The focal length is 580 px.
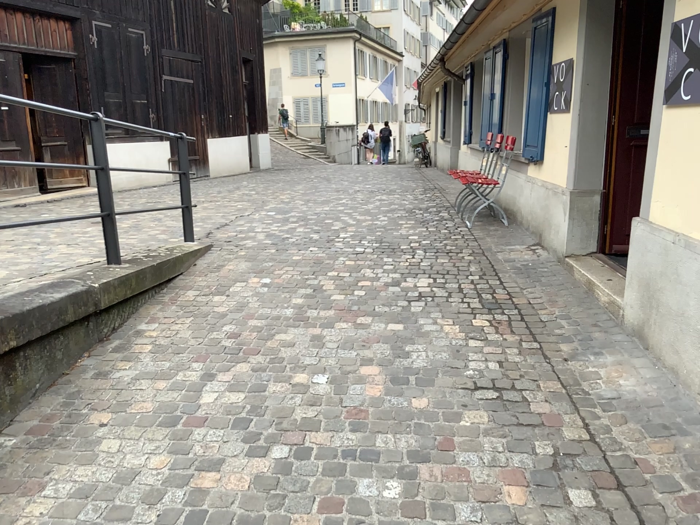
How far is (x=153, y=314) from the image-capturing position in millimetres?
3785

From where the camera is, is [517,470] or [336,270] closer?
[517,470]

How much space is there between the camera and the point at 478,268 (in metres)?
4.64

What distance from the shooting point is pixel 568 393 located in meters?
2.70

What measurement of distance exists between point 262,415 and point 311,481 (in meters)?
0.52

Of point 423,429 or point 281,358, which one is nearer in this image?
point 423,429

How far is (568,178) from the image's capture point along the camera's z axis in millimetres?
4324

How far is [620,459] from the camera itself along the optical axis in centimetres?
222

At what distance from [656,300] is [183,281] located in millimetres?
3155

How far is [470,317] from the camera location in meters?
3.64

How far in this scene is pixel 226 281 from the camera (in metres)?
4.40

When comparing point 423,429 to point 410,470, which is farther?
point 423,429

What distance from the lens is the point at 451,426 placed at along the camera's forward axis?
2.48 metres

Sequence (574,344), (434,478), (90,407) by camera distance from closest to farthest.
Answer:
(434,478) → (90,407) → (574,344)

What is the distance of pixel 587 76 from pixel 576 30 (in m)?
0.35

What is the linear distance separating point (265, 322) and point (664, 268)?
7.27 feet

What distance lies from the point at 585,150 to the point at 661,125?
60.8 inches

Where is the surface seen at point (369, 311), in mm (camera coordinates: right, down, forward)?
(162, 318, 3777)

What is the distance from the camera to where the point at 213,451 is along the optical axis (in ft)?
7.70

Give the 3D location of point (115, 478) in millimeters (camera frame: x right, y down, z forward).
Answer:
(-862, 811, 2188)

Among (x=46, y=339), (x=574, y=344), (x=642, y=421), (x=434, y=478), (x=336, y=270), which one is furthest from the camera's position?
(x=336, y=270)

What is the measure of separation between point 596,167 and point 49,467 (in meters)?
3.96

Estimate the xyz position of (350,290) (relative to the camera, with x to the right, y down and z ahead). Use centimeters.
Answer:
(4, 20, 421)
